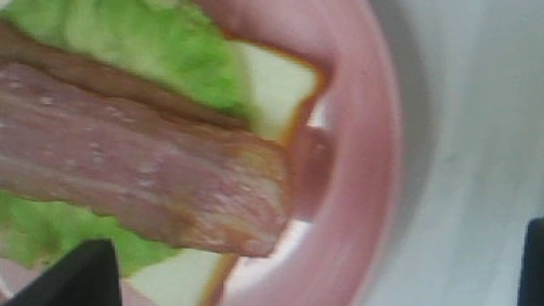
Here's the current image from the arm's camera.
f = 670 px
Input: With pixel x growing to the right, is the bacon strip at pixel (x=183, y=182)'s x-coordinate smaller or larger than the gripper's in the camera image?
A: larger
B: smaller
Output: B
Input: Is the bacon strip closer to the image's right edge than to its left edge?
A: no
B: yes
Output: A
